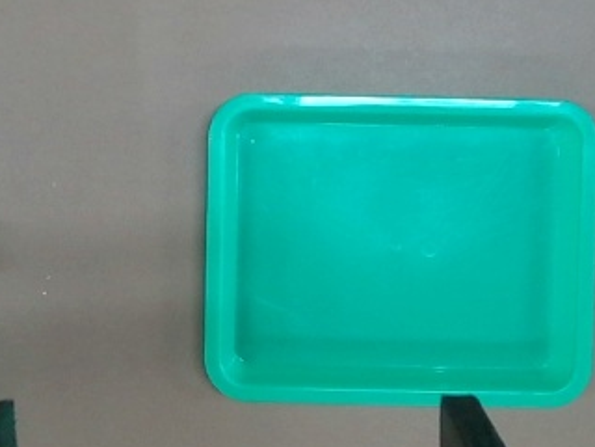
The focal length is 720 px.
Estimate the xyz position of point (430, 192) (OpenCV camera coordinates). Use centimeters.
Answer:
(11.7, -2.8, 64.0)

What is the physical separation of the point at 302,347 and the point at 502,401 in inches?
7.04

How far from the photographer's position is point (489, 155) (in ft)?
2.08

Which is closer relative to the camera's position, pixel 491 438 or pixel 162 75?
pixel 491 438

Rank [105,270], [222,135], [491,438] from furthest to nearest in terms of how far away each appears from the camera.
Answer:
[105,270], [222,135], [491,438]

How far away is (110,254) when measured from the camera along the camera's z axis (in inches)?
25.35

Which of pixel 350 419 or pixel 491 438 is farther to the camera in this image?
pixel 350 419

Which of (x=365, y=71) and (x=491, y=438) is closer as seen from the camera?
(x=491, y=438)

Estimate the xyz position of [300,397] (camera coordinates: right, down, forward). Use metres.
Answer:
(0.002, 0.148, 0.639)

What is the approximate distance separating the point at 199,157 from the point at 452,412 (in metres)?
0.51

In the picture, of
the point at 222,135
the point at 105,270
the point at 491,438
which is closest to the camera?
the point at 491,438

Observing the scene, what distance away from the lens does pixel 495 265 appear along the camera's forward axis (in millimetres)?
649

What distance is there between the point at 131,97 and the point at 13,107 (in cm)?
10.6

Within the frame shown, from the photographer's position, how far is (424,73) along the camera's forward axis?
0.63m

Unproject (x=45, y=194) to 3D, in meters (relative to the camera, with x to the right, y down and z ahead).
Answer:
(-0.225, -0.026, 0.636)

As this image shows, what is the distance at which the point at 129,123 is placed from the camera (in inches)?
24.75

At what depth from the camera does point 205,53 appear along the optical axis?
24.45 inches

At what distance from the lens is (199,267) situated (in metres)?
0.65

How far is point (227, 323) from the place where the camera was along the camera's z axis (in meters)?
0.64

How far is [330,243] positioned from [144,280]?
169 mm

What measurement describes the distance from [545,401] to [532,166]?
202 millimetres

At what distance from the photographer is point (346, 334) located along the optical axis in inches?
25.84

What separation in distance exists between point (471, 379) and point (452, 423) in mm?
531
